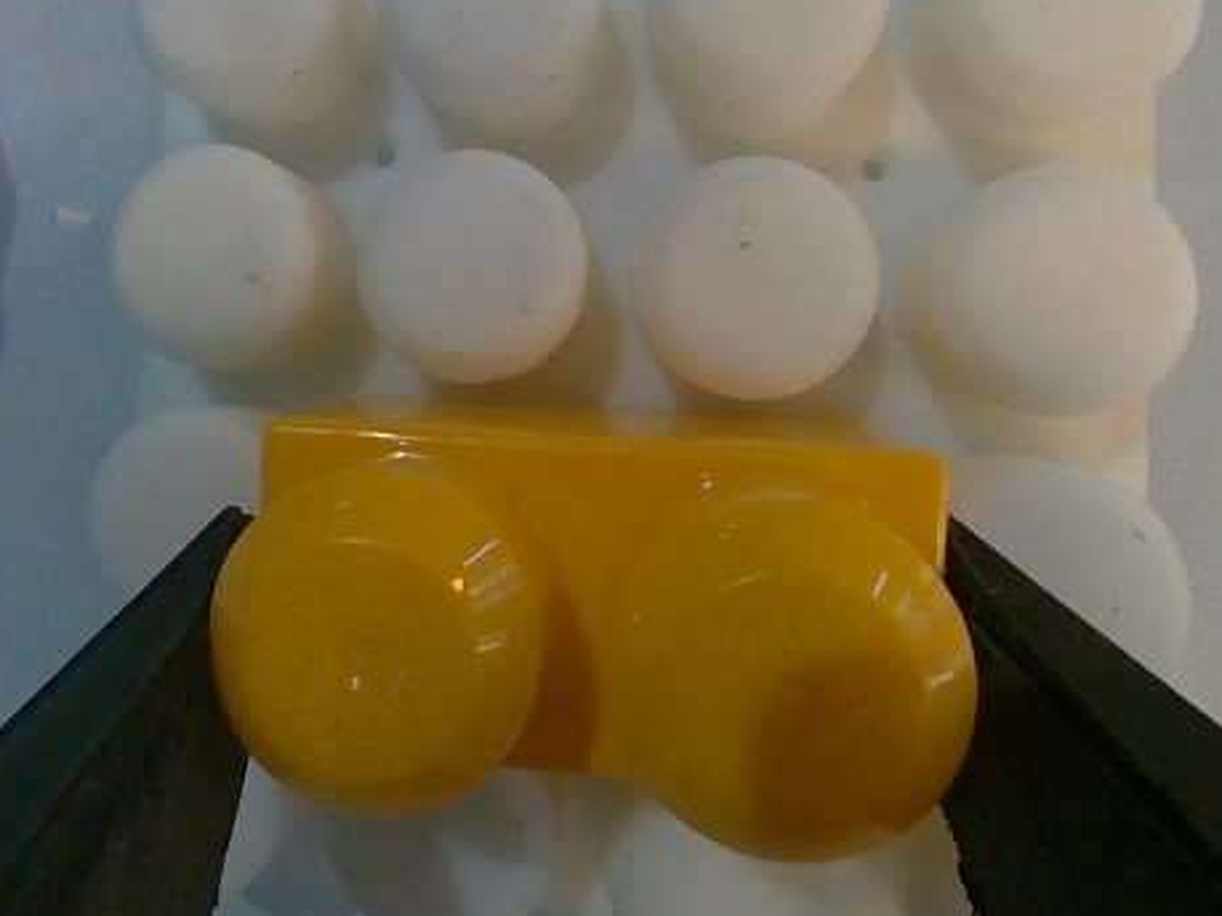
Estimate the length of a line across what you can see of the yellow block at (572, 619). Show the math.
Actual span: about 5.6 cm
Edges: (218, 589), (971, 654)
Span in the image = sqrt((971 - 218)^2 + (654 - 589)^2) = 756 px
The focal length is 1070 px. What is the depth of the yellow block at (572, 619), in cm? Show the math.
Depth = focal length * actual span / span in the image = 1070 * 5.6 / 756 = 7.9 cm
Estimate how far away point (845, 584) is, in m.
0.073
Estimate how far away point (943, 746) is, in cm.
7.4
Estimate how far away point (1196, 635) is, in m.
0.130
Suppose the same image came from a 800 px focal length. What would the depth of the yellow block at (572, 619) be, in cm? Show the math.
Depth = focal length * actual span / span in the image = 800 * 5.6 / 756 = 5.9 cm
